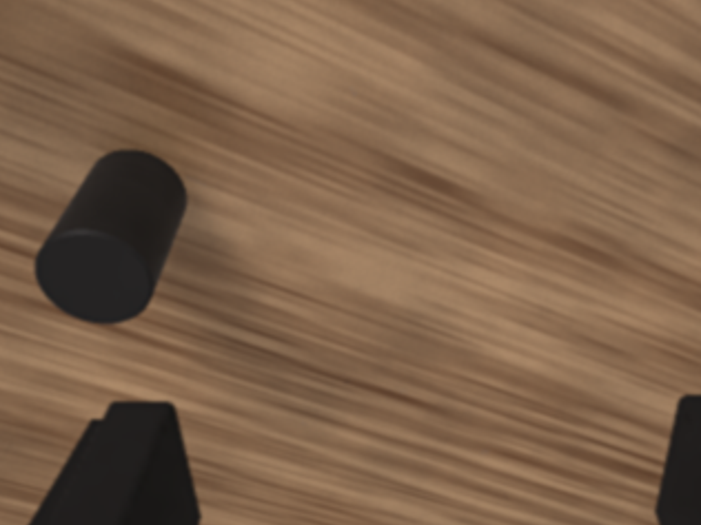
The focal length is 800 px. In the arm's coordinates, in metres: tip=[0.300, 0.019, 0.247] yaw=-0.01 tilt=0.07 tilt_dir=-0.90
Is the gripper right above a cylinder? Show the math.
Cylinder: at (114, 238)
Spot straight below the gripper: (395, 36)
Offset right in the image ≈ -0.071 m
Offset up in the image ≈ -0.033 m
Image right, in the arm's axes = (cos(yaw), sin(yaw)) = (cos(-0.01), sin(-0.01)) = (1.000, -0.010)
Image up, in the arm's axes = (-sin(yaw), cos(yaw)) = (0.010, 1.000)
Move = offset right · image right + offset up · image up = -0.071 · (1.000, -0.010) + (-0.033) · (0.010, 1.000) = (-0.071, -0.032) m
Goal = tip + move = (0.300, 0.019) + (-0.071, -0.032) = (0.229, -0.013) m
Length of the move = √((-0.071)² + (-0.032)²) = 0.078 m
Lined up (within 0.02 m)? 0.078 ≥ 0.02, so no
